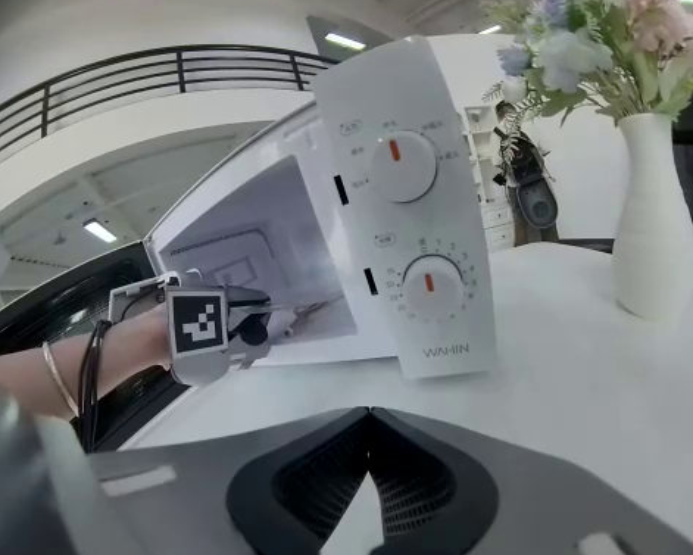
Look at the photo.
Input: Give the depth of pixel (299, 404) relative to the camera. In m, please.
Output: 0.22m
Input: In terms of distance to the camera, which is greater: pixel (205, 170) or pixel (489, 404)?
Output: Pixel (205, 170)
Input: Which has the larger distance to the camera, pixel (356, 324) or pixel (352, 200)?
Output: Pixel (356, 324)
